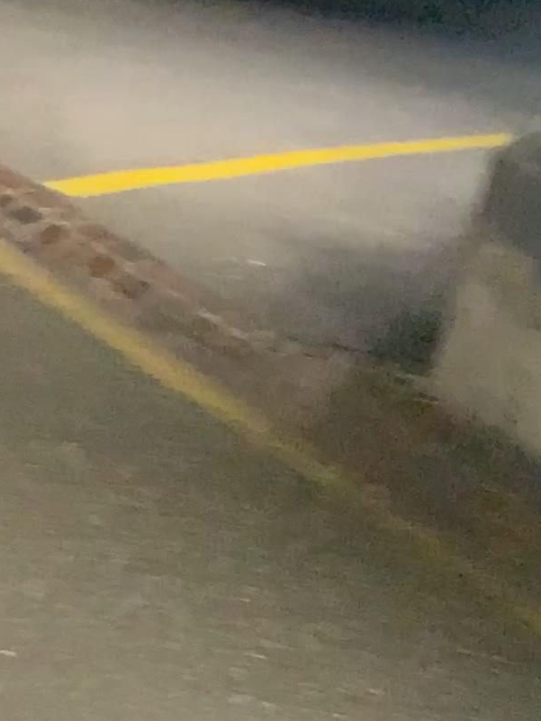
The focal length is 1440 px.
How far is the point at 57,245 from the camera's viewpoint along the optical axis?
462 centimetres

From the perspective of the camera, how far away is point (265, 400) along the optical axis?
386cm

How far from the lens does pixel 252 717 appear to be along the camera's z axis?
2.47 metres

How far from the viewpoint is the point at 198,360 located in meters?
4.02

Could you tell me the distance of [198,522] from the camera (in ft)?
10.2

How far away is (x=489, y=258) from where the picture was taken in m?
3.86

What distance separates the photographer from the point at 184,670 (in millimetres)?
2559

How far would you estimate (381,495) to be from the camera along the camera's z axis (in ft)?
11.3
